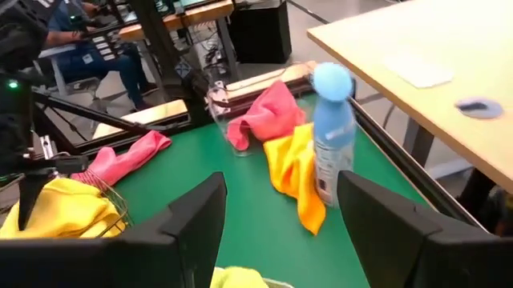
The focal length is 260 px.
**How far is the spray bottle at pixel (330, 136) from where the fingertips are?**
26.7 cm

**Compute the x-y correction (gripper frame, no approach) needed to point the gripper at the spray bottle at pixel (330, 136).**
right 9.2 cm; down 6.0 cm

